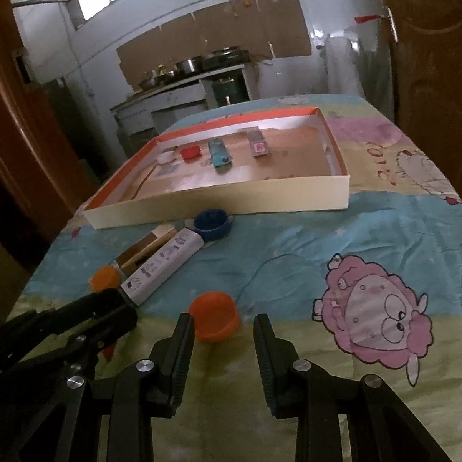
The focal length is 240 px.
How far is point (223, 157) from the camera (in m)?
0.274
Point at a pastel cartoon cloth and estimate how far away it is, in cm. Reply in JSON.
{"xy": [216, 447], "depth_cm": 9.5}
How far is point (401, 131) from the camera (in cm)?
26.4
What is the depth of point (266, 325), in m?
0.109
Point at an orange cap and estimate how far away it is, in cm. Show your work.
Location: (214, 312)
Edge pixels: (207, 292), (221, 340)
Size in pixels = √((221 − 207)² + (340 − 292)²) = 50 px
Physical size ≈ 3.0 cm
Depth = focal length × physical size ÷ size in pixels = 240 × 3.0 ÷ 50 = 14.4 cm
